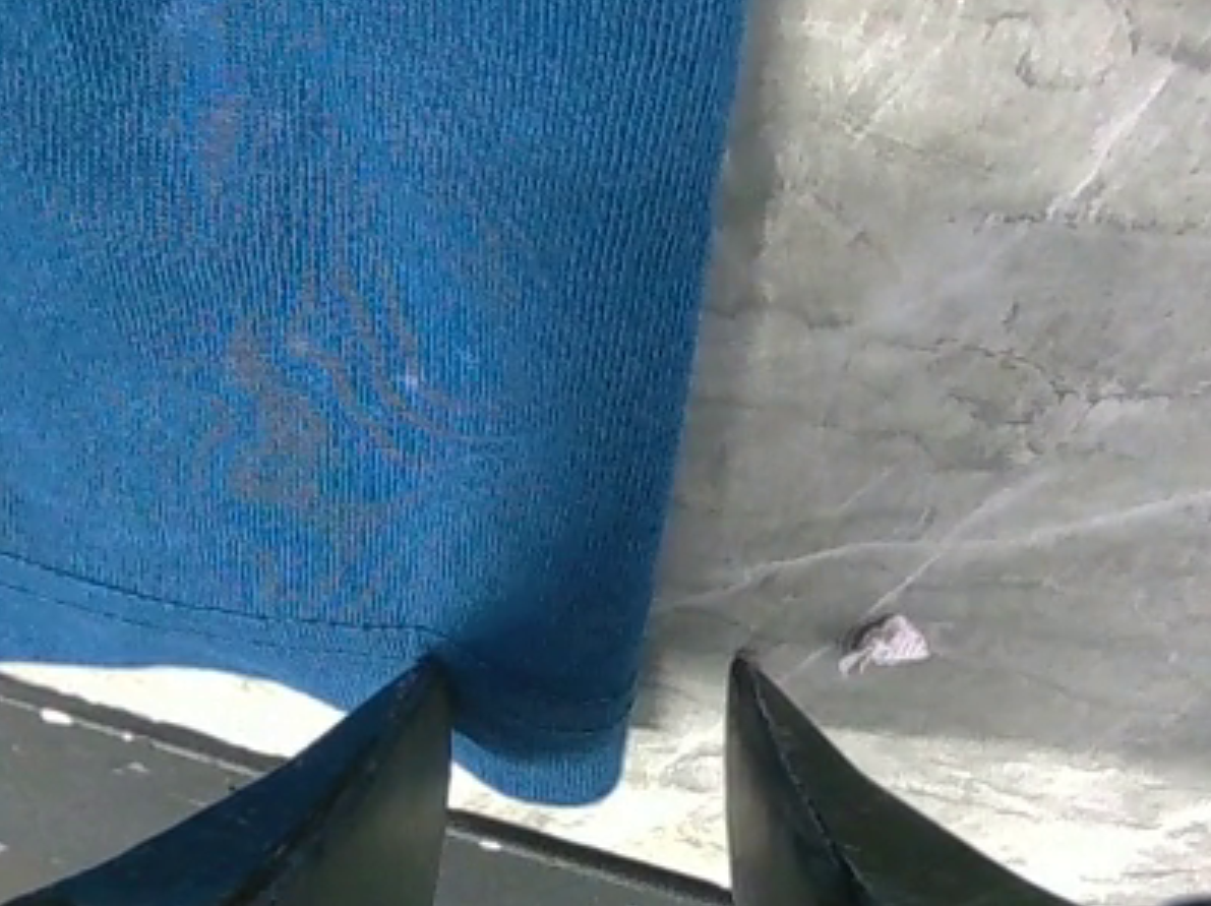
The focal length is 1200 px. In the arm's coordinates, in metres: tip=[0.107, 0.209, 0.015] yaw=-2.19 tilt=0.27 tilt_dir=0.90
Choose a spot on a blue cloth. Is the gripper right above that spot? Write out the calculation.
Blue cloth: at (169, 230)
Spot straight below the gripper: (582, 694)
Error right in the image ≈ -0.036 m
Error up in the image ≈ 0.063 m
Image right, in the arm's axes = (cos(yaw), sin(yaw)) = (cos(-2.19), sin(-2.19)) = (-0.580, -0.814)
Image up, in the arm's axes = (-sin(yaw), cos(yaw)) = (0.814, -0.580)
Move = error right × image right + error up × image up = -0.036 × (-0.580, -0.814) + 0.063 × (0.814, -0.580) = (0.072, -0.007) m
Goal = tip + move = (0.107, 0.209) + (0.072, -0.007) = (0.179, 0.202) m
Length of the move = √(0.072² + (-0.007)²) = 0.072 m
Lined up (within 0.02 m)? 0.072 ≥ 0.02, so no
